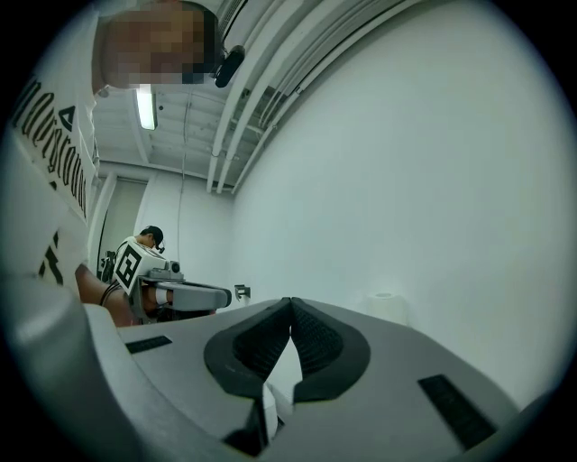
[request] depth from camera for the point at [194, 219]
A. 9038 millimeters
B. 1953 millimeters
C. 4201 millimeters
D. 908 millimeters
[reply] B
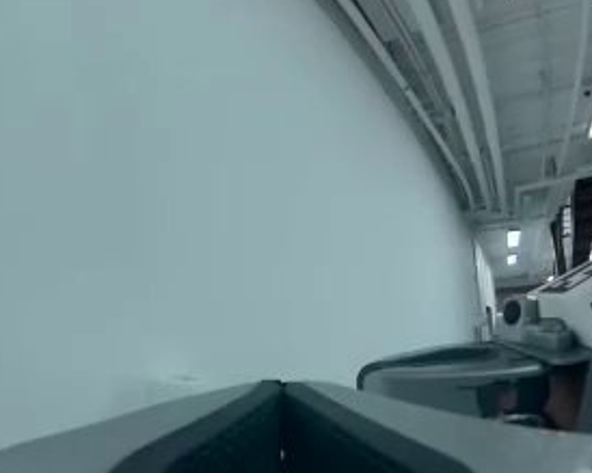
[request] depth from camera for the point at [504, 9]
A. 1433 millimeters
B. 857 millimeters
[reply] A
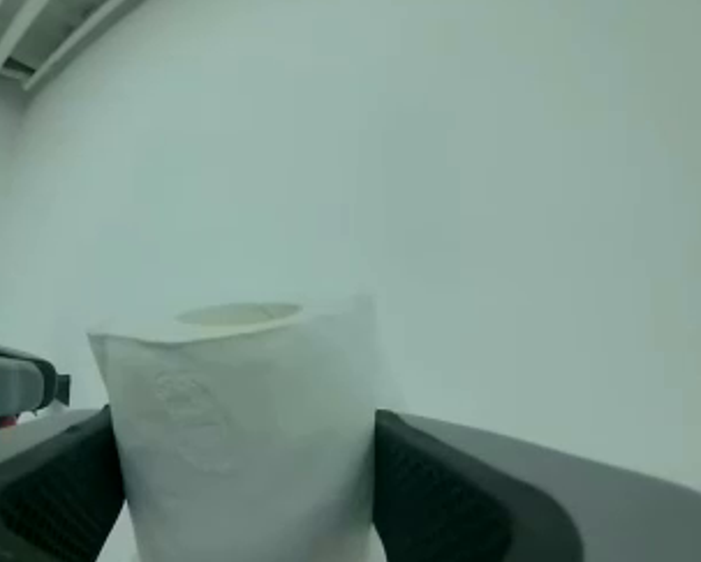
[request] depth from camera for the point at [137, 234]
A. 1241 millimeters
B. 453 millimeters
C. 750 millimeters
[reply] C
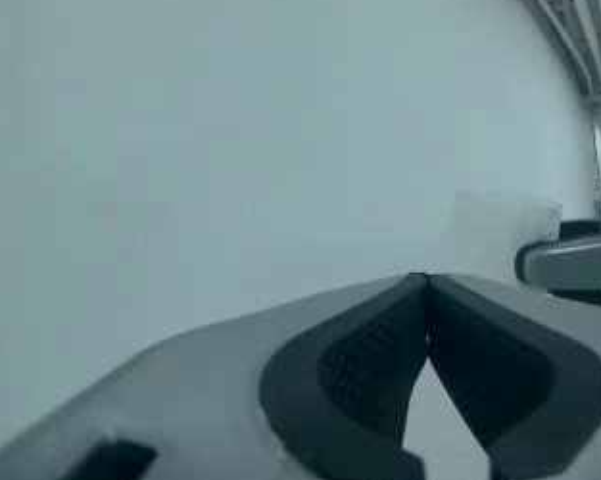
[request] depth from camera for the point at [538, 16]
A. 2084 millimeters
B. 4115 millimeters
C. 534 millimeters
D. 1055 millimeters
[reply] D
